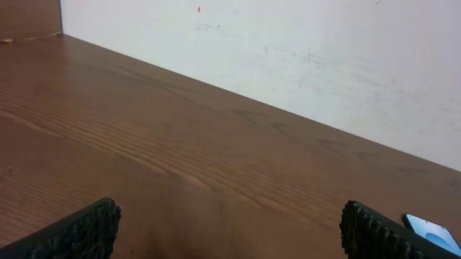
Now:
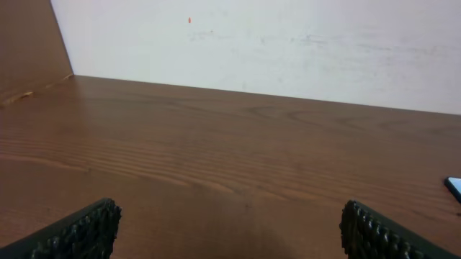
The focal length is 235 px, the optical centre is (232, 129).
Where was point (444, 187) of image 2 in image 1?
[402, 222]
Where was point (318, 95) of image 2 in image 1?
[306, 113]
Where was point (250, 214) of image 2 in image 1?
[223, 215]
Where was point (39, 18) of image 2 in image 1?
out of view
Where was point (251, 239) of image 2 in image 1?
[220, 239]
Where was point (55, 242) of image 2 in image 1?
on the gripper
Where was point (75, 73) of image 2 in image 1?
[64, 31]
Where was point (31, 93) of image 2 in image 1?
[11, 41]
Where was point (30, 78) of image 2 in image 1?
[13, 25]
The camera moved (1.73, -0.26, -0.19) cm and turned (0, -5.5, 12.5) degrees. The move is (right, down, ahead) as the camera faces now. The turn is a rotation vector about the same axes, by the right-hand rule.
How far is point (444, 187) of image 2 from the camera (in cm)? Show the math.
Match in image 1: (402, 222)
Lens distortion: small
With the camera's turn undone = (402, 222) rotated by (0, 5.5, -12.5) degrees = (457, 185)
Shift in x = 457 - 444 = 13 px
Pixels from centre = 457 - 232 = 225 px
Depth = (focal length * move right - pixels from centre * move ahead) / shift = (235 * 1.73 - 225 * (-0.19)) / 13 = (406.55 - (-42.75)) / 13 = 449.3 / 13 = 34.6 cm
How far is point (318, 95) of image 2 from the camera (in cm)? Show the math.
Match in image 1: (306, 113)
Lens distortion: small
With the camera's turn undone = (306, 113) rotated by (0, 5.5, -12.5) degrees = (326, 94)
Shift in x = 326 - 318 = 8 px, too small to triangulate
Depth by eye ~ 58.8 cm
